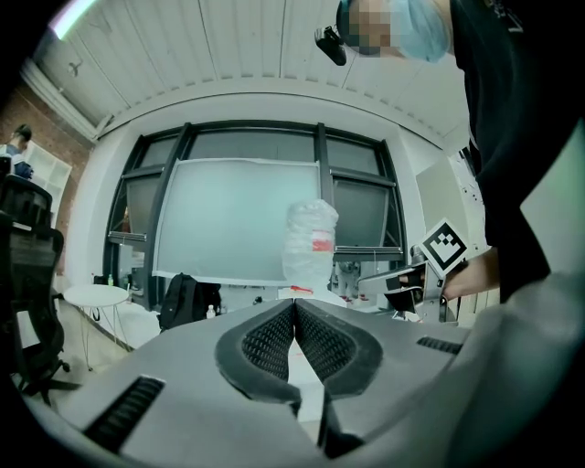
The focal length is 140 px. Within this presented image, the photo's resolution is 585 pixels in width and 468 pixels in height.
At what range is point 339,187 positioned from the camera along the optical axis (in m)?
1.43

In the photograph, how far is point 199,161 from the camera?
1326 millimetres

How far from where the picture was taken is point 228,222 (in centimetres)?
126.6

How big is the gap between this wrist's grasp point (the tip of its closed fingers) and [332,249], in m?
0.61

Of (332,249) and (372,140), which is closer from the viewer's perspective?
(332,249)

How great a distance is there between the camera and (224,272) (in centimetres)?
119.4

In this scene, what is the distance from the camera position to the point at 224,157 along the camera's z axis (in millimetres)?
1440

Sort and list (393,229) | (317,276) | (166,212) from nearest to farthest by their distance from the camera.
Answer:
(317,276), (166,212), (393,229)

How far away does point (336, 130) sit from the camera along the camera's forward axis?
1.54m

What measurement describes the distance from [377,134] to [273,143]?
1.45 meters

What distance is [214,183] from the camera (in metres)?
1.31

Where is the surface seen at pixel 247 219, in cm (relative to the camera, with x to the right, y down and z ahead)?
(-44.1, -12.3, 129.0)

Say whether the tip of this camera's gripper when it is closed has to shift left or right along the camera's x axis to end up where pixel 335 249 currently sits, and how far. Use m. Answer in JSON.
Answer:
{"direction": "right", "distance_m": 0.385}

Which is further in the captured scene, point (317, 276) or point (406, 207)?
point (406, 207)

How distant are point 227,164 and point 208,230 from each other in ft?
2.46

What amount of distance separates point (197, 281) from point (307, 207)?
113.2 centimetres

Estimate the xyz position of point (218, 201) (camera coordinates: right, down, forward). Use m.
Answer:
(-0.752, -0.315, 1.285)

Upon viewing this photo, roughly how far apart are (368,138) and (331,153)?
68.5cm

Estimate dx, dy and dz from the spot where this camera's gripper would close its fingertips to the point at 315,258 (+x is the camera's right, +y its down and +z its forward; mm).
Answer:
(98, 66, 513)

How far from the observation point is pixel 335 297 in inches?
25.16

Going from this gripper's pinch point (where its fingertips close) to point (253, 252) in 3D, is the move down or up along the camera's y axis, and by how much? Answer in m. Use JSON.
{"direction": "down", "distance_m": 0.137}

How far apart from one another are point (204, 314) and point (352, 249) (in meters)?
1.49

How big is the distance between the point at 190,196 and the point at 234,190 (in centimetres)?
50.7

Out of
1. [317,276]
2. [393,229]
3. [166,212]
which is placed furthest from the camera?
[393,229]

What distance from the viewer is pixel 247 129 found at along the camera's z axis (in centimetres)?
150.9

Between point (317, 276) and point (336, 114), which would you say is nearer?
point (317, 276)

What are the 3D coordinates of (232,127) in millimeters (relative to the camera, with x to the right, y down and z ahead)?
(-792, -1385, 1469)
